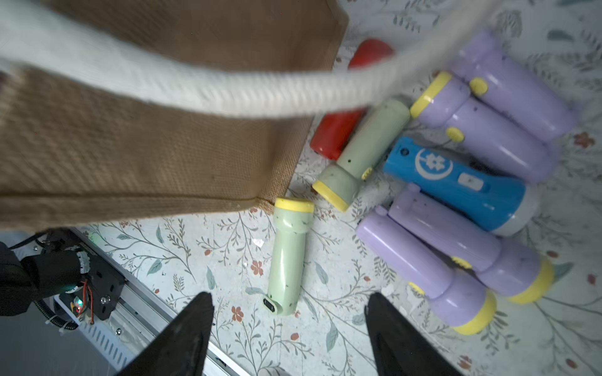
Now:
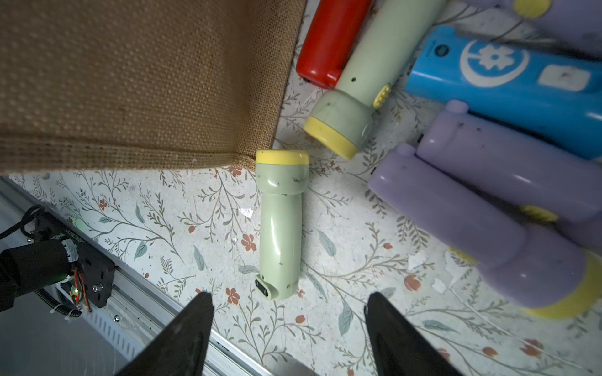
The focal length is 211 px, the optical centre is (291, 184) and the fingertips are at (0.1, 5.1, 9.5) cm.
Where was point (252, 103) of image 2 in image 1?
[275, 163]
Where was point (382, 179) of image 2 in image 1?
[365, 229]
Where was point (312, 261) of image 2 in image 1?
[308, 287]
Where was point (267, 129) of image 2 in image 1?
[283, 182]
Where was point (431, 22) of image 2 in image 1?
[401, 129]
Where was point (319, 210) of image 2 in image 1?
[317, 246]
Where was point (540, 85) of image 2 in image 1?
[459, 183]
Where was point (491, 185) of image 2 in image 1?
[433, 241]
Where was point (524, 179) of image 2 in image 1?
[452, 239]
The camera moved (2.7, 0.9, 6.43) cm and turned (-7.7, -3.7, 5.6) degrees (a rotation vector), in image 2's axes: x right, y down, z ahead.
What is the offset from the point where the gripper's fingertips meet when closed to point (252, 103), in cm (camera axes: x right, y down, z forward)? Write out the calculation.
Same point in image 1: (275, 163)
Lens distortion: small
Without the rotation = (275, 163) rotated by (7.7, 3.7, -5.6) degrees = (285, 135)
Parallax in x = 285 − 252 = 33 px
Pixels from centre = 285 − 291 = -6 px
Depth = (focal length × move right − pixels from centre × move ahead) / parallax = (211 × 2.7 − (-6) × 6.43) / 33 = (569.7 − (-38.58)) / 33 = 608.28 / 33 = 18.4 cm
Right of the camera ≈ -3.4 cm
Down from the camera ≈ -6.6 cm
Offset = (right, down, depth) − fingertips = (-3.4, -6.6, 18.4) − (0.1, 5.1, 9.5) = (-3.5, -11.7, 8.9) cm
Between the fingers? no
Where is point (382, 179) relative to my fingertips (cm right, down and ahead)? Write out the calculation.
Same point in image 1: (365, 229)
Lens distortion: small, but non-square pixels can throw off triangulation
Depth by eye ≈ 14.8 cm
Right of the camera = (x − centre x) × depth / focal length = (382 − 291) × 14.8 / 211 = 6.4 cm
Down from the camera = (y − centre y) × depth / focal length = (179 − 184) × 14.8 / 211 = -0.4 cm
Offset = (right, down, depth) − fingertips = (6.4, -0.4, 14.8) − (0.1, 5.1, 9.5) = (6.3, -5.5, 5.3) cm
Between the fingers? no
